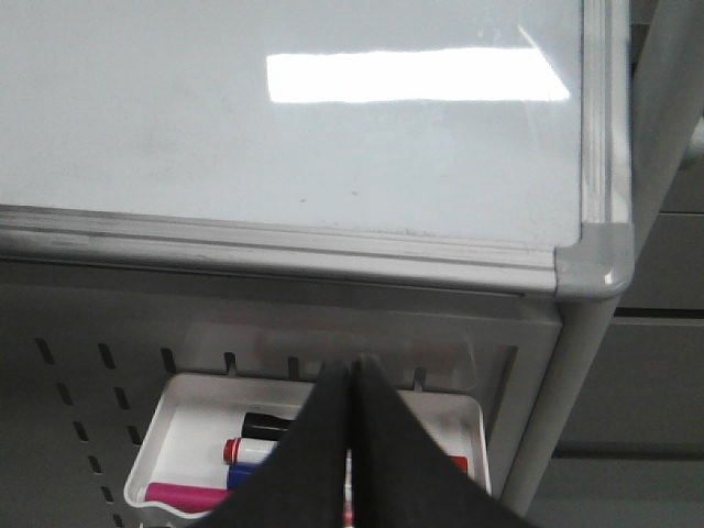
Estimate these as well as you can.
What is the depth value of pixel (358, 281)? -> 8.9 inches
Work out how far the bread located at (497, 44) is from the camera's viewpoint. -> not in the image
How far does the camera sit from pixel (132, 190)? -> 9.1 inches
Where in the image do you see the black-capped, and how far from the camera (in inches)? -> (264, 425), 13.3 inches
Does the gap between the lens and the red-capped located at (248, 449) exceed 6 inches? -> yes
